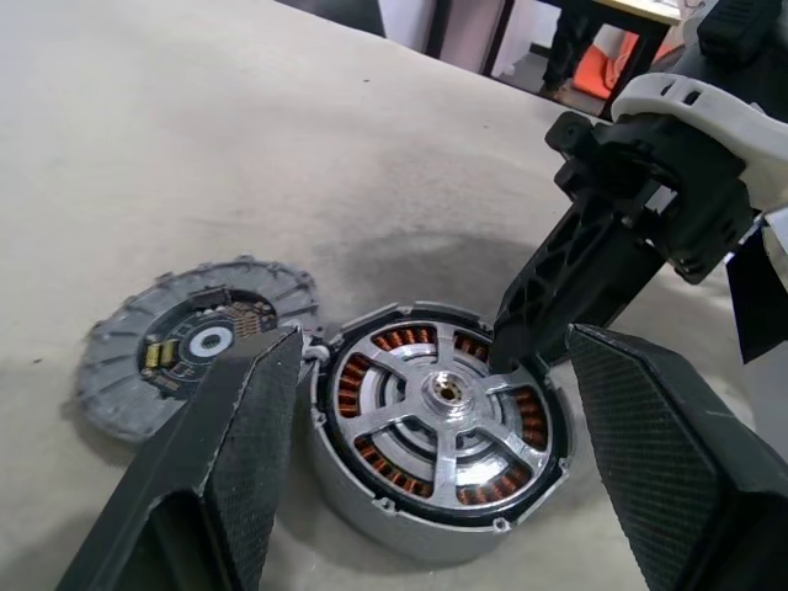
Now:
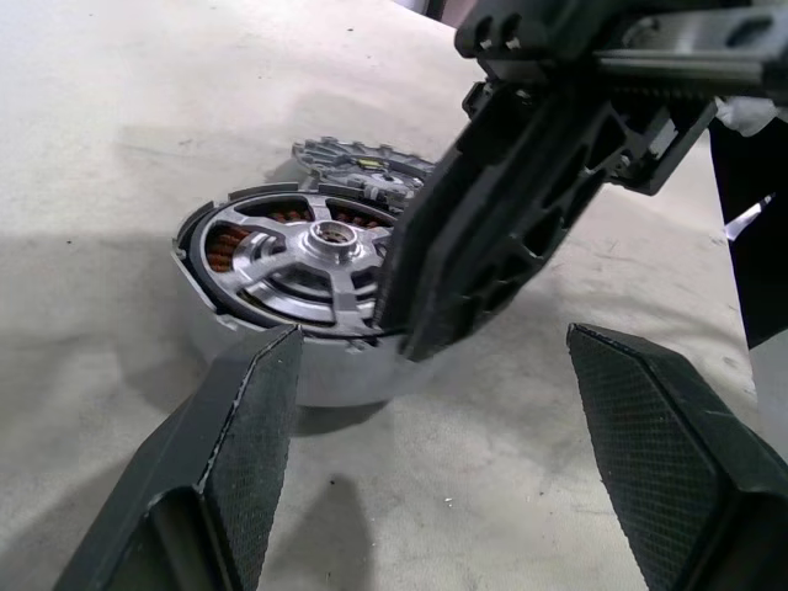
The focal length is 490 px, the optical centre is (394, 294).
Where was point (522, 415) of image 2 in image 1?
hidden
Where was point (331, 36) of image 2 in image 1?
[351, 89]
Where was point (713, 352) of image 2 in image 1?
hidden
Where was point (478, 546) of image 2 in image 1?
out of view
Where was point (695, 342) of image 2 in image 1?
hidden
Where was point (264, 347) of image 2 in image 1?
on the gripper
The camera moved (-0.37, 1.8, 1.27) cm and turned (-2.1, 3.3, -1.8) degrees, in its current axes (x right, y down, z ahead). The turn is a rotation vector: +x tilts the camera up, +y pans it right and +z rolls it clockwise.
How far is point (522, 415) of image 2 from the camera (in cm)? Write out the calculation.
In image 1: hidden, so can't triangulate
Depth by eye ≈ 15.9 cm
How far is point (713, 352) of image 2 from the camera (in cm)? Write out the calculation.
In image 1: hidden, so can't triangulate
Depth by eye ≈ 22.0 cm
